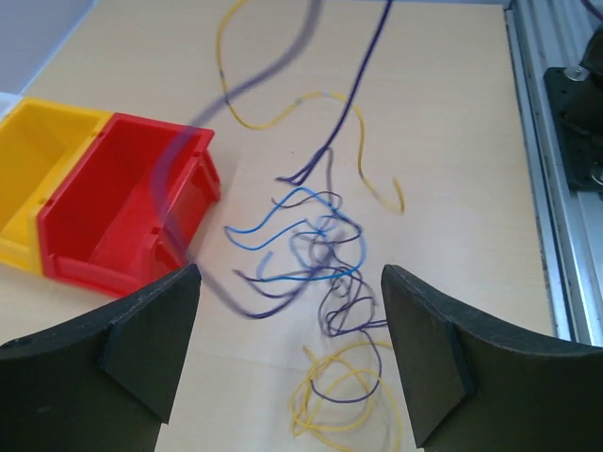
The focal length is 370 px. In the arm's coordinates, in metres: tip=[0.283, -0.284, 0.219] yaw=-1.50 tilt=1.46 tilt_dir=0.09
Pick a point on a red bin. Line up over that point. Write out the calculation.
Red bin: at (105, 242)
Going straight down, the gripper lands at: (321, 375)
Offset right in the image ≈ -0.232 m
Offset up in the image ≈ 0.140 m
Image right, in the arm's axes = (cos(yaw), sin(yaw)) = (cos(-1.50), sin(-1.50)) = (0.071, -0.997)
Image up, in the arm's axes = (-sin(yaw), cos(yaw)) = (0.997, 0.071)
Move = offset right × image right + offset up × image up = -0.232 × (0.071, -0.997) + 0.140 × (0.997, 0.071) = (0.123, 0.241) m
Goal = tip + move = (0.283, -0.284) + (0.123, 0.241) = (0.406, -0.043) m
Length of the move = √(0.123² + 0.241²) = 0.271 m
Lined up before moving (within 0.02 m)? 0.271 ≥ 0.02, so no
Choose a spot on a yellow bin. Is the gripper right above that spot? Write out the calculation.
Yellow bin: at (47, 136)
Going straight down, the gripper lands at: (321, 375)
Offset right in the image ≈ -0.319 m
Offset up in the image ≈ 0.267 m
Image right, in the arm's axes = (cos(yaw), sin(yaw)) = (cos(-1.50), sin(-1.50)) = (0.071, -0.997)
Image up, in the arm's axes = (-sin(yaw), cos(yaw)) = (0.997, 0.071)
Move = offset right × image right + offset up × image up = -0.319 × (0.071, -0.997) + 0.267 × (0.997, 0.071) = (0.244, 0.337) m
Goal = tip + move = (0.283, -0.284) + (0.244, 0.337) = (0.527, 0.053) m
Length of the move = √(0.244² + 0.337²) = 0.416 m
Lined up (within 0.02 m)? 0.416 ≥ 0.02, so no
